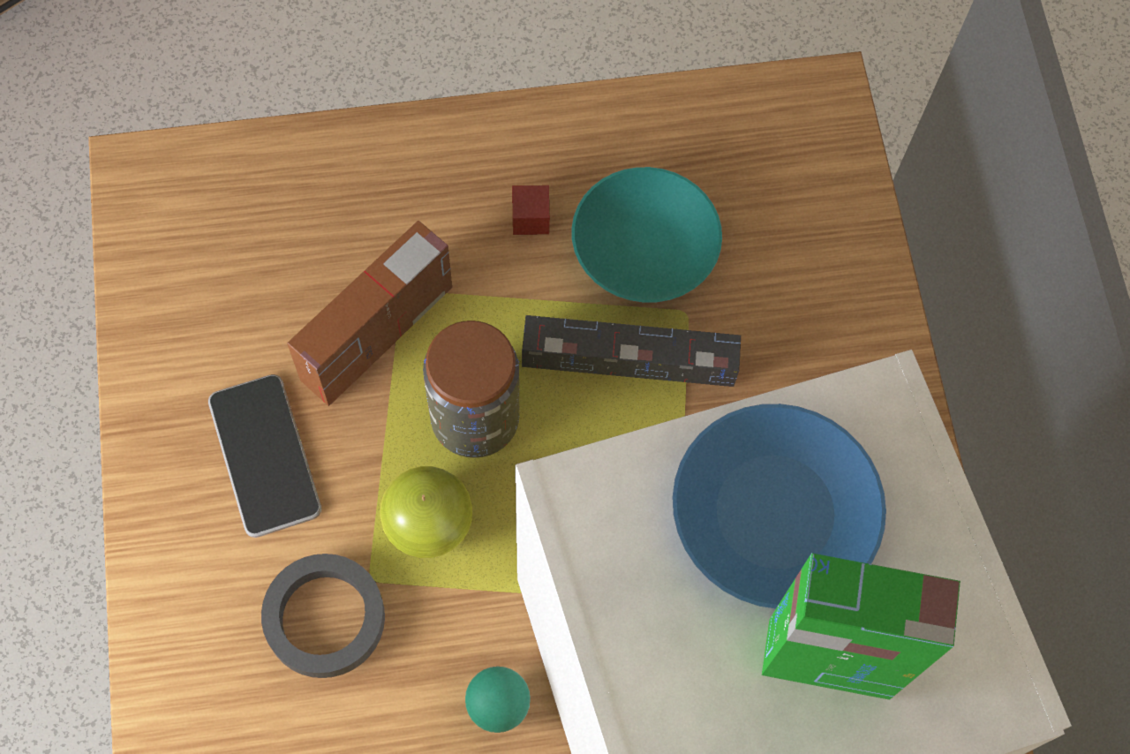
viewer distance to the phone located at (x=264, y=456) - 1.5 meters
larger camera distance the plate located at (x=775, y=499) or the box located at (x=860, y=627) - The plate
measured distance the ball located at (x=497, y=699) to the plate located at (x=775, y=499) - 0.4 meters
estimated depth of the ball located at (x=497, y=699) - 1.4 meters
